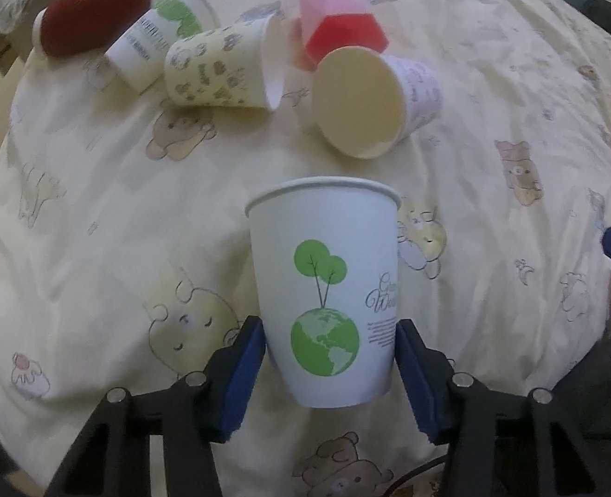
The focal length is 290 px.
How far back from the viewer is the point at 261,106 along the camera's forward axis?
0.542 feet

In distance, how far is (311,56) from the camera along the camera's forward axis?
0.189 metres

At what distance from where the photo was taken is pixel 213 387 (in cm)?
7.5

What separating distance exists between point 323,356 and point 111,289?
0.114 m

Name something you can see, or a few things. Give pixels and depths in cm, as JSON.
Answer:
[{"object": "white paper cup", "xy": [327, 293], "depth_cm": 9.3}, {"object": "cream bedspread", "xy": [95, 232], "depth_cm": 14.1}]

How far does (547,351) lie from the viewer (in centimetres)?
15.0

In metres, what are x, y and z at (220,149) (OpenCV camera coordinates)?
(-0.055, -0.063, 0.170)

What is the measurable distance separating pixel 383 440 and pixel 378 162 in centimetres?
17.6

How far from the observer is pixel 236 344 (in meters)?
0.095

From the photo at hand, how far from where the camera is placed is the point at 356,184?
0.093 metres

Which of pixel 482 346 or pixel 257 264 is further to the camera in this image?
pixel 482 346

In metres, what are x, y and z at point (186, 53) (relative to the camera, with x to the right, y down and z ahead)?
(-0.078, -0.122, 0.138)

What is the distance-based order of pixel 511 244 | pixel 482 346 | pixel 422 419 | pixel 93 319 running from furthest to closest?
1. pixel 511 244
2. pixel 482 346
3. pixel 93 319
4. pixel 422 419

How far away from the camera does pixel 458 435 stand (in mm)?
52

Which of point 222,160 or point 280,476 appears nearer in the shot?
point 280,476

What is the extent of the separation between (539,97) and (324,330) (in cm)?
39.0

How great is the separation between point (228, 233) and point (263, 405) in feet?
0.303

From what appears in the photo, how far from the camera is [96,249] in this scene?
13.5cm
